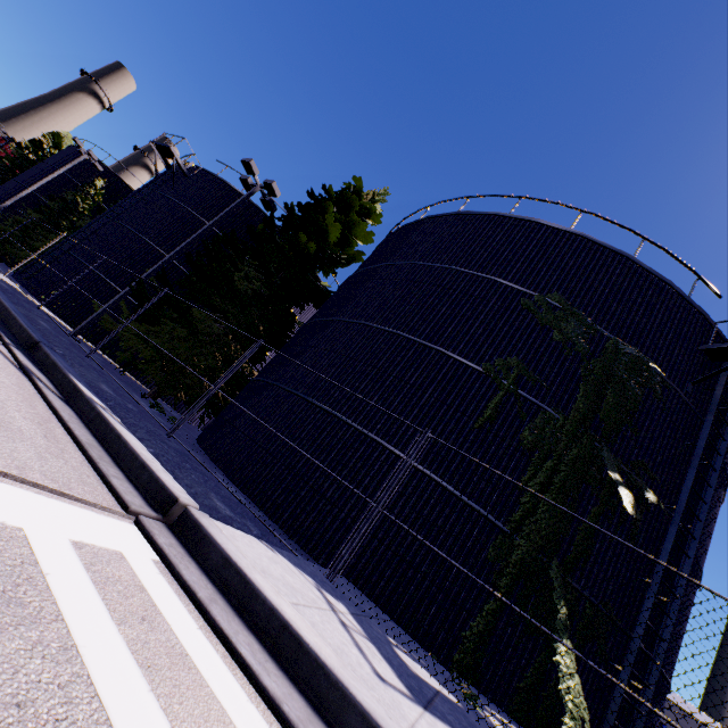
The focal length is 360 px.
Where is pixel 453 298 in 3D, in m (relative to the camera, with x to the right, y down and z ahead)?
(2.73, -2.00, 11.14)

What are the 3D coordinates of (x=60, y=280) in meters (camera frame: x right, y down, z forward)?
(-16.23, -4.48, 19.48)

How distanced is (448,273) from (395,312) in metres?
2.21

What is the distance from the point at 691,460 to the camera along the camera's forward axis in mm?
9938

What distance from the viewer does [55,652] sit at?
1440mm

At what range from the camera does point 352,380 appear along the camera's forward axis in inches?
406

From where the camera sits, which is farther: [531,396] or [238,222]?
[238,222]

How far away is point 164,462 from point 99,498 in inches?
127

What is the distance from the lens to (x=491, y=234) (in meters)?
12.4

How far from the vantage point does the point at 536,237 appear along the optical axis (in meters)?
11.9

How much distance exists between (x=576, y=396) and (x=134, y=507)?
972 centimetres

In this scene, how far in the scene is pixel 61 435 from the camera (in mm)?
3734

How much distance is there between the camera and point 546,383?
9438mm

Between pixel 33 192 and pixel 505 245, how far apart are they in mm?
41066

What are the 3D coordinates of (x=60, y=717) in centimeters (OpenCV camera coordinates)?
(-103, 120, 124)

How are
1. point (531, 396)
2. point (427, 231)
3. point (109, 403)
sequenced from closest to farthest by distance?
point (109, 403), point (531, 396), point (427, 231)

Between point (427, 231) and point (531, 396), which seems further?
point (427, 231)

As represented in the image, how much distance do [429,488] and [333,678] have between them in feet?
20.1

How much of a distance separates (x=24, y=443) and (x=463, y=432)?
7926mm

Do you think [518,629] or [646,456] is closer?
[518,629]

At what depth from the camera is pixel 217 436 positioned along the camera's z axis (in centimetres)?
1158

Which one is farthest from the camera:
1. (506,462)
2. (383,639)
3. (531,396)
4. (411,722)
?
(531,396)

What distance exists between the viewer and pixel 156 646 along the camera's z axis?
1.90m
